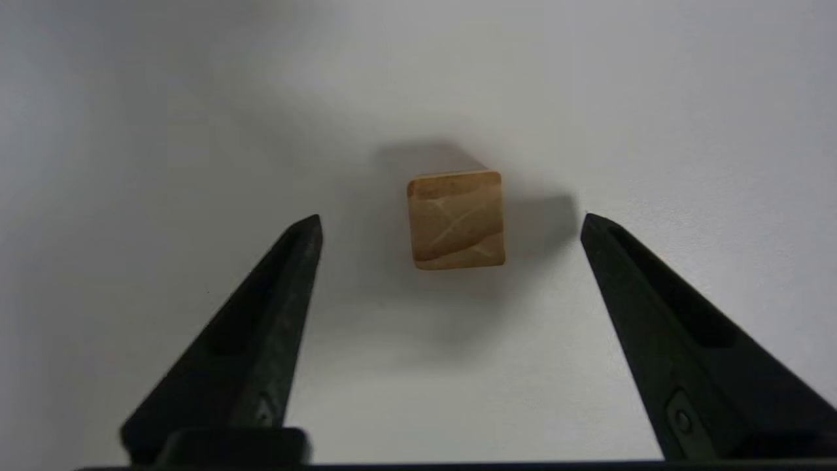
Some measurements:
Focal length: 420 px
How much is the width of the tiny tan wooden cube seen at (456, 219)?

The tiny tan wooden cube seen at (456, 219) measures 2.5 centimeters across.

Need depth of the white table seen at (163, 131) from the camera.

Seen from the camera, the white table seen at (163, 131) lies at a depth of 14.0 centimeters.

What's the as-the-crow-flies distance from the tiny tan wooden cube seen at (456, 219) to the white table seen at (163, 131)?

Straight-line distance, the tiny tan wooden cube seen at (456, 219) to the white table seen at (163, 131): 10.4 centimeters.

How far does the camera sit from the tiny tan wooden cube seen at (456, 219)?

The distance between the lens and the tiny tan wooden cube seen at (456, 219) is 11.2 centimeters.

